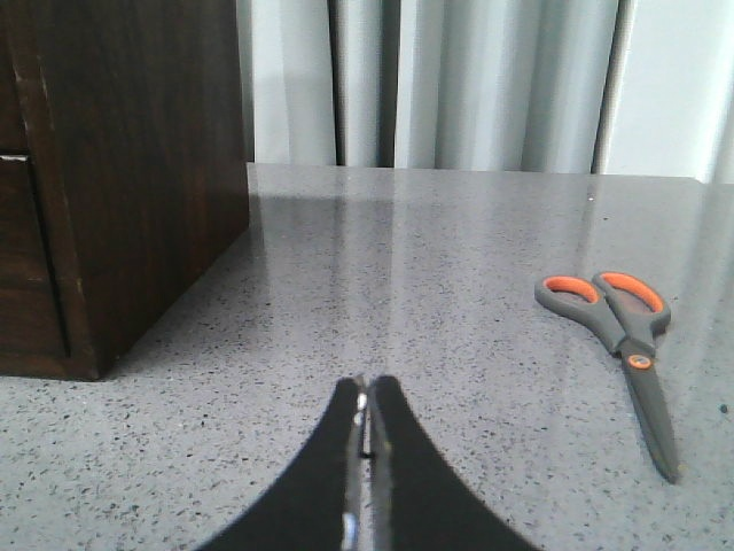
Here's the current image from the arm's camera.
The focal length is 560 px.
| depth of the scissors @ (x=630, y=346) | 0.313 metres |
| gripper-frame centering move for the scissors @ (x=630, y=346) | 0.145 metres right; 0.082 metres down |
